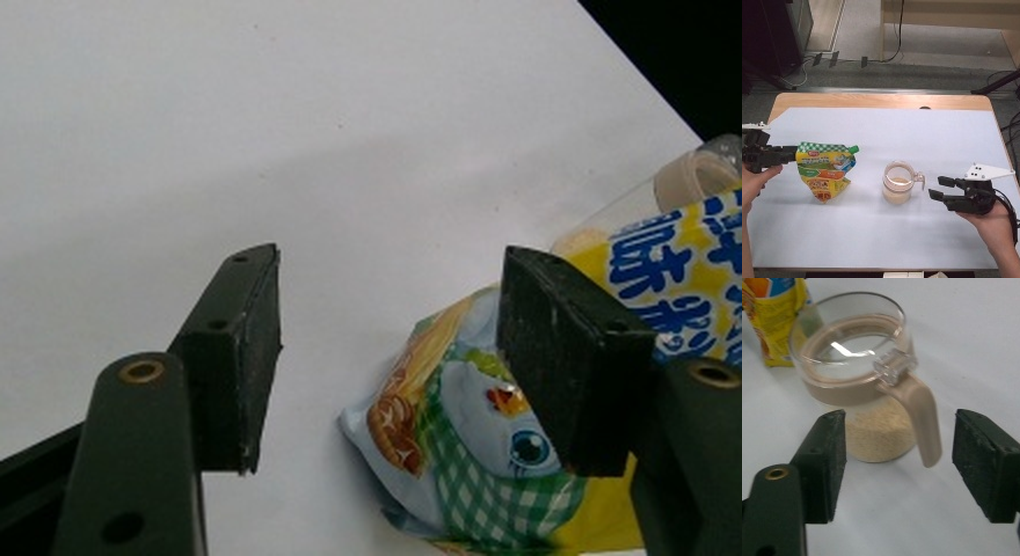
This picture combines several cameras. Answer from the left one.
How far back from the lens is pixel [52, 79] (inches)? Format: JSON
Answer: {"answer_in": 8.4}
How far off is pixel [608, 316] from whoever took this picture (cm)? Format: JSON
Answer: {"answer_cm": 7.9}
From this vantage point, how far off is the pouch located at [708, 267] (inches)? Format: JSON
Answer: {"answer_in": 5.3}
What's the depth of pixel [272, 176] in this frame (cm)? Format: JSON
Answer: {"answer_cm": 25.0}
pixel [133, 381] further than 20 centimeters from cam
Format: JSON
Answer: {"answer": false}
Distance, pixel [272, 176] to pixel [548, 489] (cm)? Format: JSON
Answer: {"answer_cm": 18.6}
